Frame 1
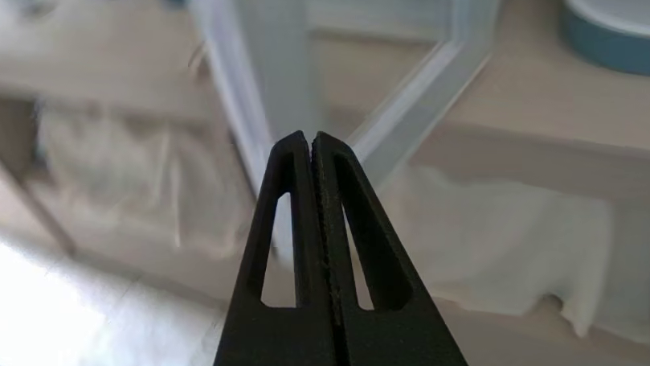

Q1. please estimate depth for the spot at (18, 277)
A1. 5.6 ft

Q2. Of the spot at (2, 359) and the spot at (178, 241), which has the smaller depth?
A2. the spot at (178, 241)

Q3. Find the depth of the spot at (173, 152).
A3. 3.8 ft

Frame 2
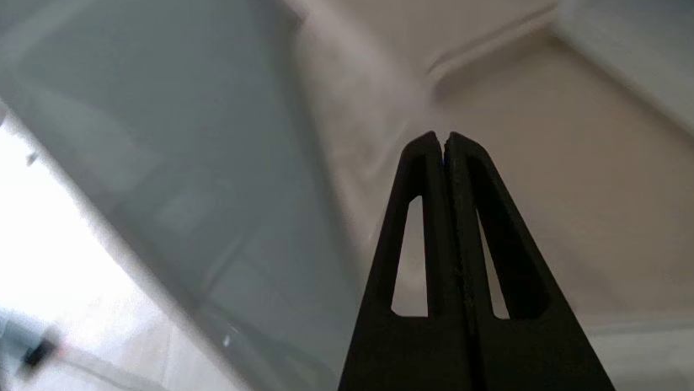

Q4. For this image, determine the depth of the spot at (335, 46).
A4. 2.0 ft

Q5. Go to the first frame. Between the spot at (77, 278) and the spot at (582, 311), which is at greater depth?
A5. the spot at (77, 278)

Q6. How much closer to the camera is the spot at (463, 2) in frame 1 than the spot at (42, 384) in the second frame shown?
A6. 3.1 ft

